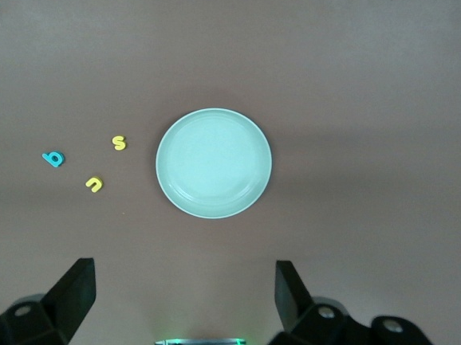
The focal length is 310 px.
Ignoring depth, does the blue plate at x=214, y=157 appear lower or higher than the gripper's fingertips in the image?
higher
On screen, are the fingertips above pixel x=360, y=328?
yes
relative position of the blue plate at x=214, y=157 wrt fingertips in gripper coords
right by 26 millimeters, up by 11 millimeters, forward by 388 millimeters
